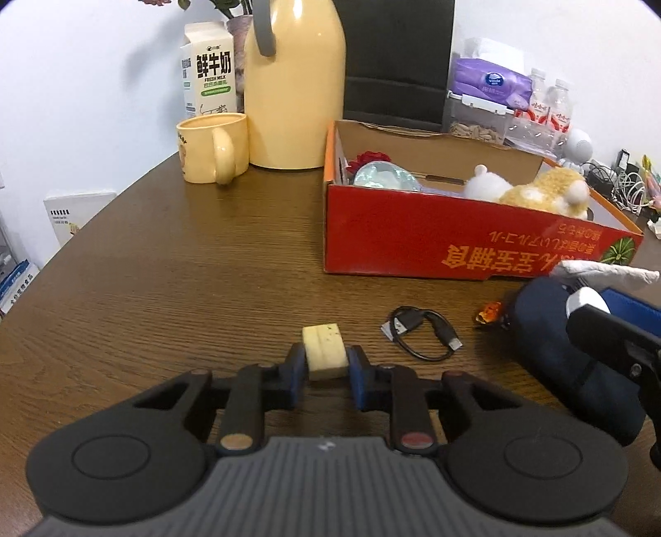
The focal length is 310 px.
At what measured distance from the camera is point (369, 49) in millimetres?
399

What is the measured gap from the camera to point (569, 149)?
0.48 metres

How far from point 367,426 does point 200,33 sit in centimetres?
54.4

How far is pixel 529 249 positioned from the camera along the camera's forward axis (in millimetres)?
203

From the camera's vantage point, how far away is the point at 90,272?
225 mm

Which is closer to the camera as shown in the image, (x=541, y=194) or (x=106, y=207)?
(x=541, y=194)

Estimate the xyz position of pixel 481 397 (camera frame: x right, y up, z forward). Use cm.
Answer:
(4.5, -3.6, 7.8)

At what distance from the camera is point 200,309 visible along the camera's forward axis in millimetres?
200

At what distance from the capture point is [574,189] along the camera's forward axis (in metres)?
0.18

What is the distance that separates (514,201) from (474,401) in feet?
0.67

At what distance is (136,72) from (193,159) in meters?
0.48

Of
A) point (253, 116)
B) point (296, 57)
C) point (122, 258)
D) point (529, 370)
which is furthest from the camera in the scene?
point (253, 116)

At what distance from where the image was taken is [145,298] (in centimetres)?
20.4

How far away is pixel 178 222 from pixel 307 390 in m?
0.23

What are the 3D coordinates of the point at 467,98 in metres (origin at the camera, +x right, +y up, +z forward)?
(0.224, 0.284, 0.399)

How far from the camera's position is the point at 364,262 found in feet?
0.72

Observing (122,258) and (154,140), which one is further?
(154,140)

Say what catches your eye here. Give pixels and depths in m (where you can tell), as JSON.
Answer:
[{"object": "pale yellow block", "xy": [324, 351], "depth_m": 0.159}, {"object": "wooden table", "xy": [186, 256], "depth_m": 0.245}, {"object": "small orange wrapper", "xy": [488, 311], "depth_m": 0.191}, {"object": "dark blue bottle", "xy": [578, 364], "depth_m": 0.135}, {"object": "coiled black cable", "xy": [421, 332]}]
